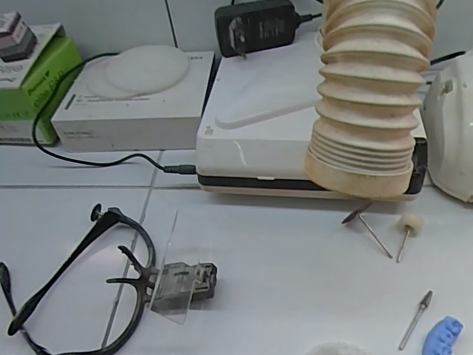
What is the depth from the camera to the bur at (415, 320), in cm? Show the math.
Edges: (431, 290), (400, 350)
Actual size across the view: about 4.9 cm
Apparent size = sqrt((431 - 400)^2 + (350 - 290)^2) = 68 px
Focal length: about 390 px
Depth = focal length * actual size / apparent size = 390 * 4.9 / 68 = 28.1 cm
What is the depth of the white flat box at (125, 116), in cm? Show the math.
Edges: (56, 109), (203, 106)
Actual size across the view: about 17.3 cm
Apparent size = sqrt((203 - 56)^2 + (109 - 106)^2) = 147 px
Depth = focal length * actual size / apparent size = 390 * 17.3 / 147 = 45.9 cm
